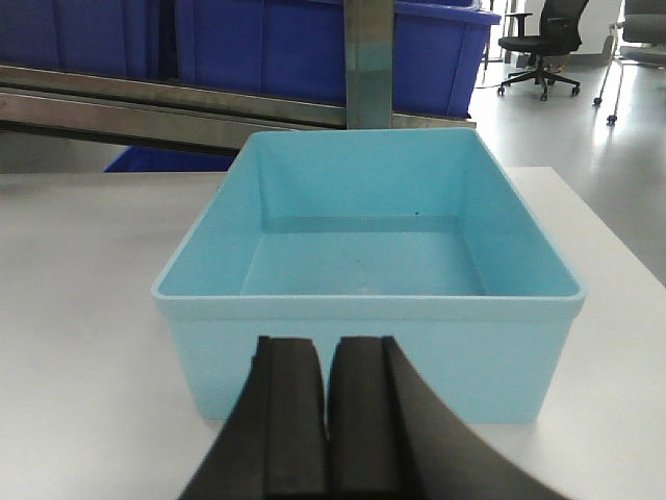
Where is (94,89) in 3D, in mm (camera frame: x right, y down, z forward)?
(-345, -210, 751)

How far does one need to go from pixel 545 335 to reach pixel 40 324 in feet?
1.30

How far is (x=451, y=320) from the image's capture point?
0.29 m

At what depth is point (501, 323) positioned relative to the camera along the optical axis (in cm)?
29.0

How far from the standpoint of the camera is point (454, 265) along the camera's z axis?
502mm

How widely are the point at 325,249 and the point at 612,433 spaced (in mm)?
299

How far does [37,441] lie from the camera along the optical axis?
13.11 inches

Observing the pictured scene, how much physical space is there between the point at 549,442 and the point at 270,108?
0.58m

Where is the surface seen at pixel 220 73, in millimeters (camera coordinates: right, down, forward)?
(-170, -243, 780)

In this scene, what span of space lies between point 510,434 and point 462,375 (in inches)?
2.25

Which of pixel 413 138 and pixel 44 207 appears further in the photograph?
pixel 44 207

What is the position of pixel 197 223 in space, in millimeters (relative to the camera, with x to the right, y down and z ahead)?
(-98, -8, 373)

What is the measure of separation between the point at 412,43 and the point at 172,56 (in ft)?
1.22

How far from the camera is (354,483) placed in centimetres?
7.3

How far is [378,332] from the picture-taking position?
29.7 cm

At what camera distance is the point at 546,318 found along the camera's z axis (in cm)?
28.6

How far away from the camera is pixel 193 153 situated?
0.77 meters

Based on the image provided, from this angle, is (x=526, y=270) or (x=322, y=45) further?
(x=322, y=45)

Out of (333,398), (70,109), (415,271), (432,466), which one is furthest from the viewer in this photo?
(70,109)

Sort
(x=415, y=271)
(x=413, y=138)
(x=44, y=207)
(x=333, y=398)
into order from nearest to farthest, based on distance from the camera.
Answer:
(x=333, y=398) < (x=415, y=271) < (x=413, y=138) < (x=44, y=207)

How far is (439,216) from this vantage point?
0.59 m

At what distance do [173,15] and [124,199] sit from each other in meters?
0.31

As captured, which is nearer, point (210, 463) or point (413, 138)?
point (210, 463)
